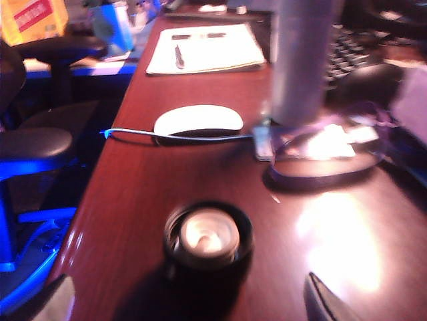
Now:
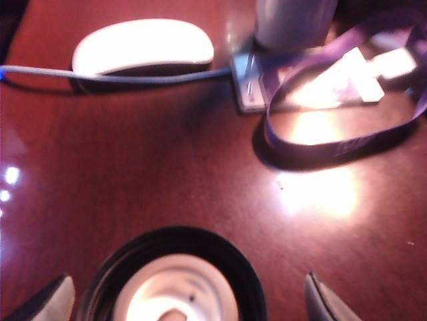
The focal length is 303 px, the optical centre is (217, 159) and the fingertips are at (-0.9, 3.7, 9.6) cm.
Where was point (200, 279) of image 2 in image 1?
[221, 223]
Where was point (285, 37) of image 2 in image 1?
[288, 116]
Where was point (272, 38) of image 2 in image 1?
[280, 117]
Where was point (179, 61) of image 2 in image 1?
[219, 128]
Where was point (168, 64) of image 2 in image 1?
[212, 131]
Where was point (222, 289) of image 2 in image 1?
[232, 227]
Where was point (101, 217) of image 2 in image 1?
[168, 209]
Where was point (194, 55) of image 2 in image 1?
[229, 126]
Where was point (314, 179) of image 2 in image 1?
[300, 199]
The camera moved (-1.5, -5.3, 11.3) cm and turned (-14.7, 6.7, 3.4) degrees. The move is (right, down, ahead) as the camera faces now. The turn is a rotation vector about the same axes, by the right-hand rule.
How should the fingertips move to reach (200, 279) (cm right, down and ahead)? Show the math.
Match in image 1: (221, 223)
Lens distortion: small
With the camera's turn undone = (221, 223) rotated by (14.7, -6.7, -3.4) degrees = (187, 145)
Shift in y = 145 - 279 = -134 px
Pixels from centre = 145 - 159 = -14 px
Depth = (focal length * move down - pixels from centre * move ahead) / shift = (303 * (-5.3) - (-14) * 11.3) / (-134) = (-1605.9 - (-158.2)) / (-134) = -1447.7 / (-134) = 10.8 cm
Right of the camera = (x - centre x) * depth / focal length = (200 - 217) * 10.8 / 303 = -0.6 cm
Down from the camera = (y - centre y) * depth / focal length = (279 - 159) * 10.8 / 303 = 4.3 cm
From the fingertips = (right, down, depth) - fingertips = (-0.6, 4.3, 10.8) - (-0.9, 3.7, 9.6) = (0.3, 0.6, 1.2) cm
Would the fingertips close on that exact spot? maybe
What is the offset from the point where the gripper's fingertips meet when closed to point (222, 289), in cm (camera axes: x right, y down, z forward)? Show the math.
Match in image 1: (232, 227)
Lens distortion: small
With the camera's turn undone = (232, 227) rotated by (14.7, -6.7, -3.4) degrees = (198, 148)
Shift in y = 148 - 289 = -141 px
Pixels from centre = 148 - 159 = -11 px
Depth = (focal length * move down - pixels from centre * move ahead) / shift = (303 * (-5.3) - (-11) * 11.3) / (-141) = (-1605.9 - (-124.3)) / (-141) = -1481.6 / (-141) = 10.5 cm
Right of the camera = (x - centre x) * depth / focal length = (222 - 217) * 10.5 / 303 = 0.2 cm
Down from the camera = (y - centre y) * depth / focal length = (289 - 159) * 10.5 / 303 = 4.5 cm
From the fingertips = (right, down, depth) - fingertips = (0.2, 4.5, 10.5) - (-0.9, 3.7, 9.6) = (1.1, 0.8, 0.9) cm
Would the fingertips close on that exact spot? maybe
